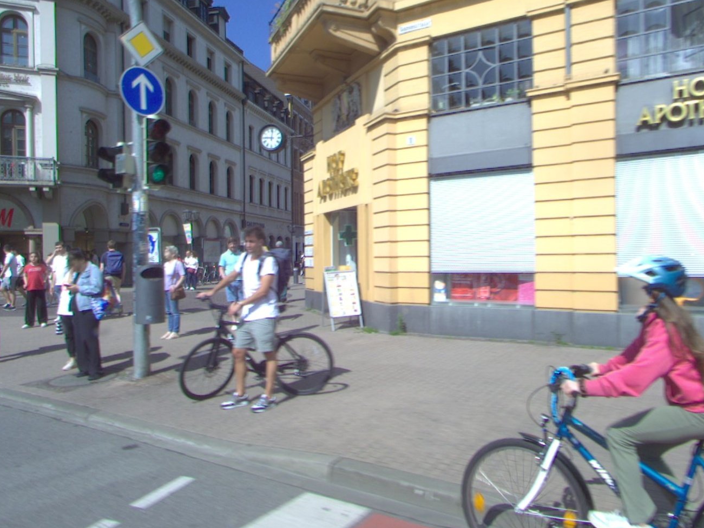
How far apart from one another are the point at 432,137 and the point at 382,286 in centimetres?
277

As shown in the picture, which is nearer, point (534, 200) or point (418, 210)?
point (534, 200)

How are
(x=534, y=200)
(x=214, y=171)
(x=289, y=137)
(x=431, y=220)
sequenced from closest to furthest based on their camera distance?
(x=534, y=200) < (x=431, y=220) < (x=289, y=137) < (x=214, y=171)

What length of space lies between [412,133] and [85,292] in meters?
5.77

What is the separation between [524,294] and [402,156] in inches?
125

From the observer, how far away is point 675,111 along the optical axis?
7.23m

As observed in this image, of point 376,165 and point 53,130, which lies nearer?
point 376,165

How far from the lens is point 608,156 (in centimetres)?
763

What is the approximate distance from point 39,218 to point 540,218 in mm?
22268

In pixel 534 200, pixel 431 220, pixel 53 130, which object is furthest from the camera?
pixel 53 130

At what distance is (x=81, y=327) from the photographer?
7007 mm

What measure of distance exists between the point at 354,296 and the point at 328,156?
12.0 feet

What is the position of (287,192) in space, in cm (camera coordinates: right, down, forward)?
(-609, -647, 5046)

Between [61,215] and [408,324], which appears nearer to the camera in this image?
[408,324]

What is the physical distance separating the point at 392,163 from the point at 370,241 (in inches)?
62.3

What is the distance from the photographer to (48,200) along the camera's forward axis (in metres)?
23.2

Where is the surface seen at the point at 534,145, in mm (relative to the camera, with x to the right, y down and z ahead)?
(2903, -1810, 8316)

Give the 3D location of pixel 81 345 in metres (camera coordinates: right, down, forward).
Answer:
(-3.53, 1.02, 7.09)

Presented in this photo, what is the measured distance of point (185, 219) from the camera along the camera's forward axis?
3267cm

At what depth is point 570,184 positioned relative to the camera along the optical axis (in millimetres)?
8015

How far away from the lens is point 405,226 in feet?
31.5

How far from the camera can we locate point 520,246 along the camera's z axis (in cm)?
860

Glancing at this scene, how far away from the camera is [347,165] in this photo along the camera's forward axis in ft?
37.3
